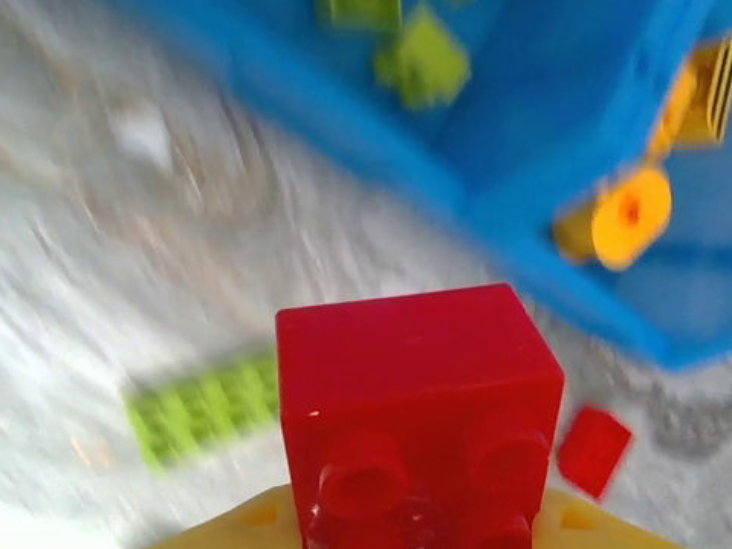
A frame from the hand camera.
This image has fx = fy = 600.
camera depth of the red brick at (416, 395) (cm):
6.6
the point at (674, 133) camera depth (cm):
32.5
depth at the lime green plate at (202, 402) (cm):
25.1
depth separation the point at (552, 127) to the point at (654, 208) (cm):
10.6
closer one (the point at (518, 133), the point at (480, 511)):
point at (480, 511)
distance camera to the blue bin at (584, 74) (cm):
20.9
